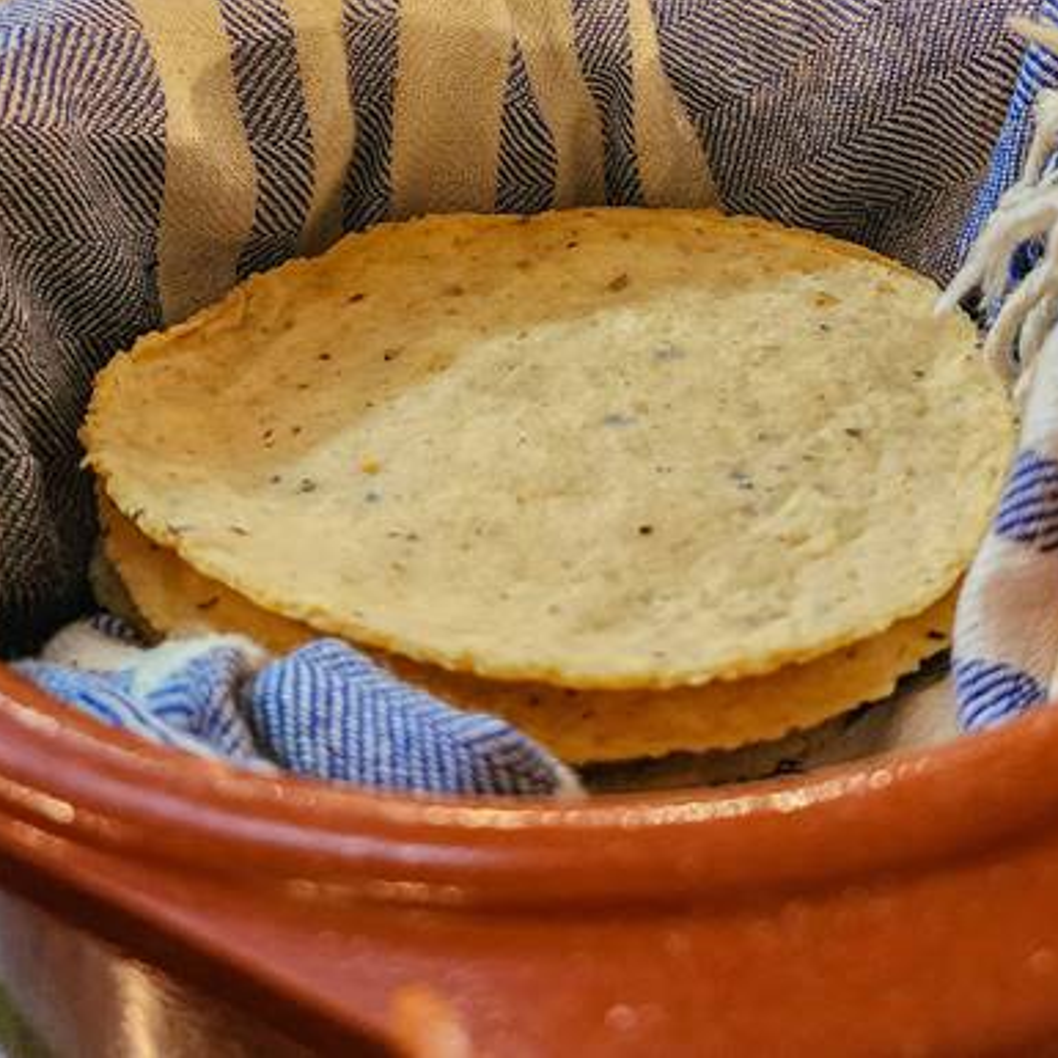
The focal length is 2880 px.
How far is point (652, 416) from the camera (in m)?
0.500
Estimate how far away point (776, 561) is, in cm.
46.2
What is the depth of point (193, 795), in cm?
33.9
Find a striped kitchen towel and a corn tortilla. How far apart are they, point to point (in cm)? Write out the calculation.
Striped kitchen towel: at (292, 149), depth ≈ 52.6 cm
Corn tortilla: at (564, 441), depth ≈ 49.3 cm
Gap in the image plane ≈ 7.2 cm
Depth gap = 52.6 − 49.3 = 3.3 cm
Distance = √(gap in the image plane² + depth gap²) = √(7.2² + 3.3²) = 7.9 cm
